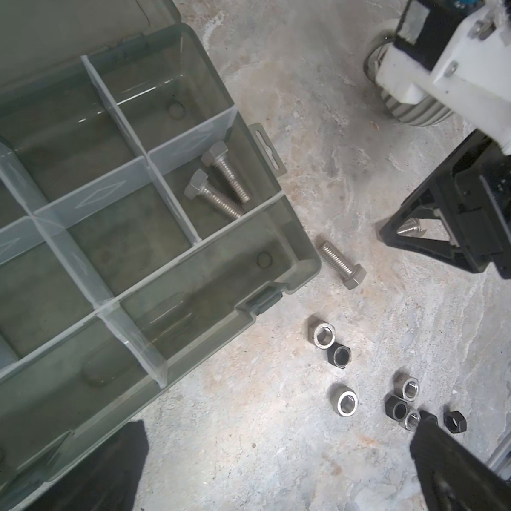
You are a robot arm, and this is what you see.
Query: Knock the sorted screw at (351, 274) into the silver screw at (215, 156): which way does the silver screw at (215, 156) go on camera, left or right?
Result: left
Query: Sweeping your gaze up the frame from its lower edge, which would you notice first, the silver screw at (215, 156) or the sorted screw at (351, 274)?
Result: the sorted screw
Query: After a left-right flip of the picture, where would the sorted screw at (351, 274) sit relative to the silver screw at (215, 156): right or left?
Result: left
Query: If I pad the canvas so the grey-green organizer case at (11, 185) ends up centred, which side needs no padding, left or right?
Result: right
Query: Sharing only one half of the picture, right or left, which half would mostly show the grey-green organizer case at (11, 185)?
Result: left
